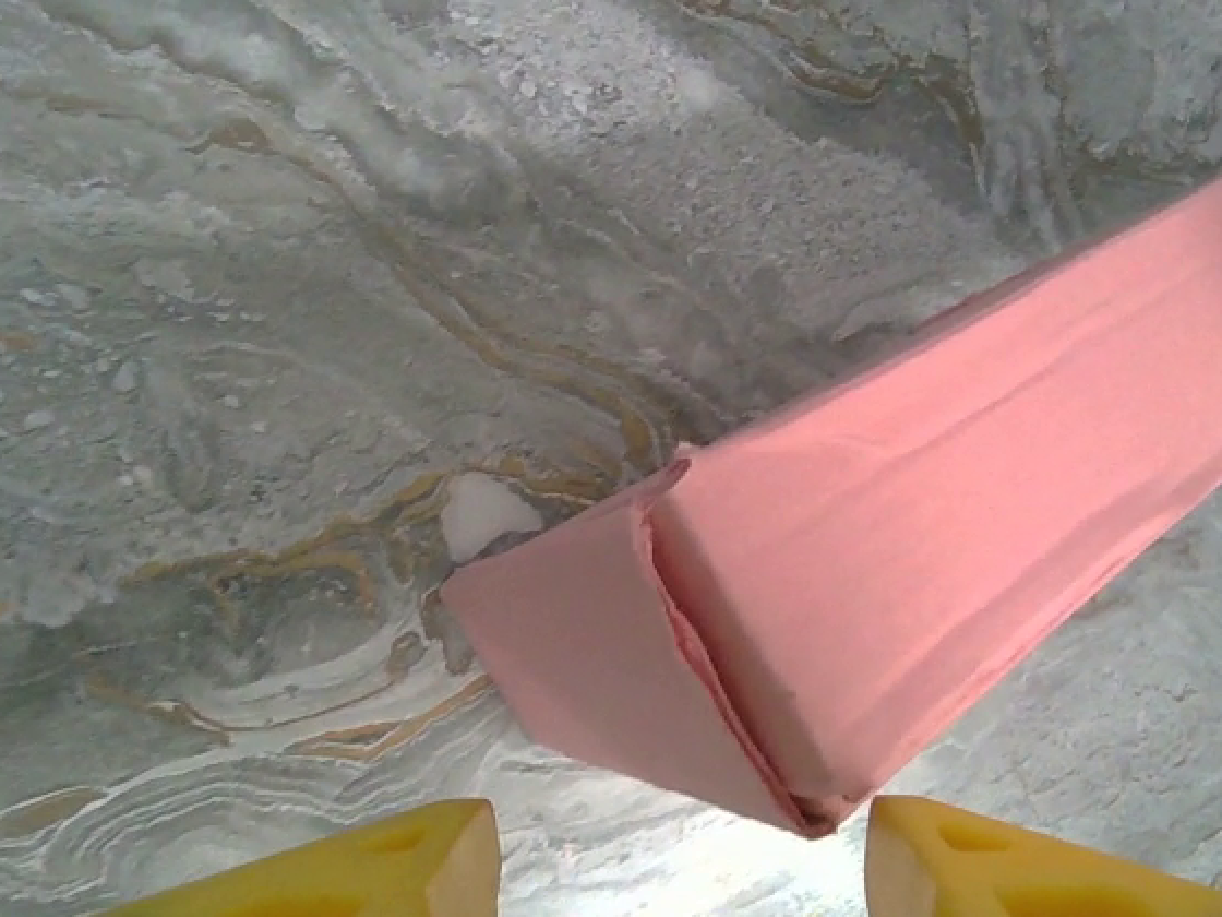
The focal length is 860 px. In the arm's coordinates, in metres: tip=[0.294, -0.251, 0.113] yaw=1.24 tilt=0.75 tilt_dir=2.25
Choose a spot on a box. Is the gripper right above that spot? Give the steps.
Box: at (985, 481)
Where the gripper would land: (473, 765)
Error right in the image ~ 0.040 m
Error up in the image ~ 0.043 m
Image right, in the arm's axes = (cos(yaw), sin(yaw)) = (cos(1.24), sin(1.24)) = (0.325, 0.946)
Image up, in the arm's axes = (-sin(yaw), cos(yaw)) = (-0.946, 0.325)
Move = error right * image right + error up * image up = 0.040 * (0.325, 0.946) + 0.043 * (-0.946, 0.325) = (-0.028, 0.052) m
Target = tip + move = (0.294, -0.251) + (-0.028, 0.052) = (0.266, -0.199) m
Distance to move = sqrt((-0.028)**2 + 0.052**2) = 0.059 m
Lined up (within 0.02 m)? 0.059 >= 0.02, so no
